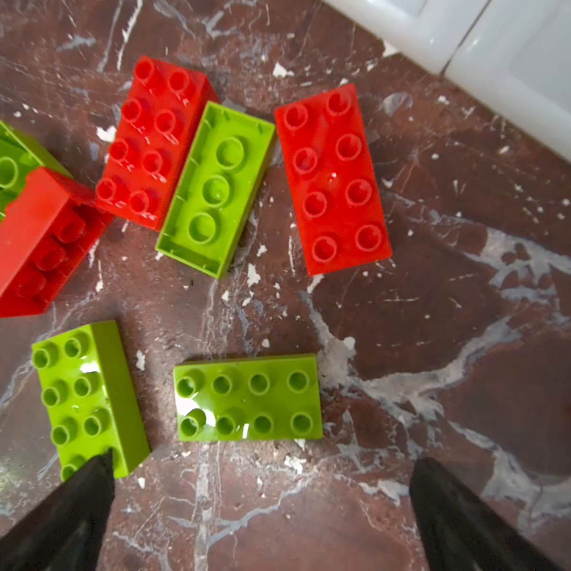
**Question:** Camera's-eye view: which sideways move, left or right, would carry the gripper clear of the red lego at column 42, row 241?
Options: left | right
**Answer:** right

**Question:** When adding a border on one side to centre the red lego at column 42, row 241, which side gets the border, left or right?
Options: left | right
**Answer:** left

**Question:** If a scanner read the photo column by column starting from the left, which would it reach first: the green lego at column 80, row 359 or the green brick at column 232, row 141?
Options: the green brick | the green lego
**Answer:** the green lego

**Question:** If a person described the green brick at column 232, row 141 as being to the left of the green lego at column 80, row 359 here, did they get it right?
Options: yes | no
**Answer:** no

